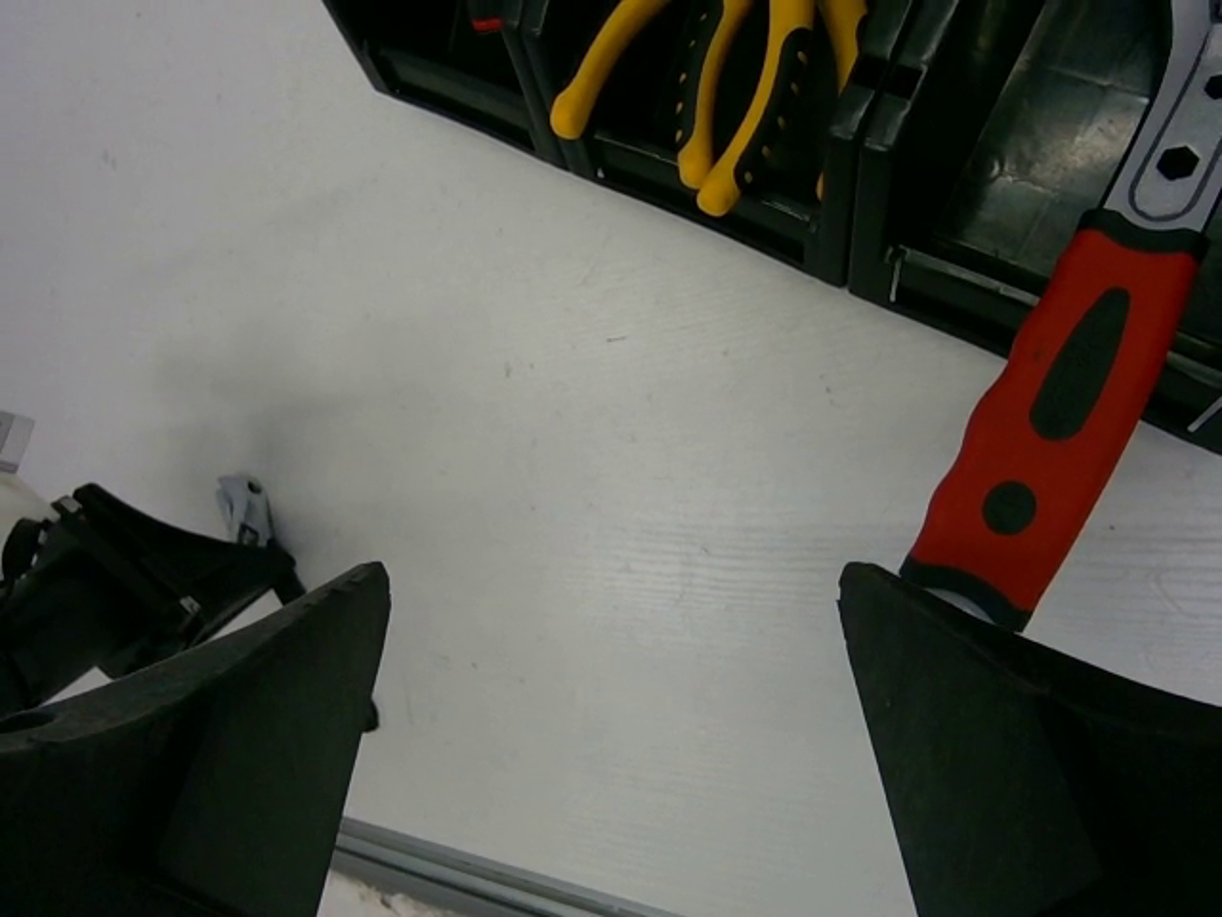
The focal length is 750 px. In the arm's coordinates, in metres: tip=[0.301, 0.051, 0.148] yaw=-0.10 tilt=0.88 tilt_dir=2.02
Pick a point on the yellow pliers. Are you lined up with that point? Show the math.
Yellow pliers: pixel (722, 176)
Going straight down, the gripper lands at: (842, 480)
Error right in the image ≈ -0.020 m
Error up in the image ≈ 0.099 m
Image right, in the arm's axes = (cos(yaw), sin(yaw)) = (cos(-0.10), sin(-0.10)) = (0.995, -0.100)
Image up, in the arm's axes = (-sin(yaw), cos(yaw)) = (0.100, 0.995)
Move = error right × image right + error up × image up = -0.020 × (0.995, -0.100) + 0.099 × (0.100, 0.995) = (-0.010, 0.101) m
Goal = tip + move = (0.301, 0.051) + (-0.010, 0.101) = (0.291, 0.152) m
Distance to move = √((-0.010)² + 0.101²) = 0.101 m
Lined up (within 0.02 m)? 0.101 ≥ 0.02, so no
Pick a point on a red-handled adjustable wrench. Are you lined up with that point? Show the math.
Red-handled adjustable wrench: pixel (1045, 438)
Going straight down, the gripper lands at: (842, 480)
Error right in the image ≈ 0.070 m
Error up in the image ≈ 0.023 m
Image right, in the arm's axes = (cos(yaw), sin(yaw)) = (cos(-0.10), sin(-0.10)) = (0.995, -0.100)
Image up, in the arm's axes = (-sin(yaw), cos(yaw)) = (0.100, 0.995)
Move = error right × image right + error up × image up = 0.070 × (0.995, -0.100) + 0.023 × (0.100, 0.995) = (0.072, 0.016) m
Goal = tip + move = (0.301, 0.051) + (0.072, 0.016) = (0.373, 0.067) m
Distance to move = √(0.072² + 0.016²) = 0.074 m
Lined up (within 0.02 m)? 0.074 ≥ 0.02, so no
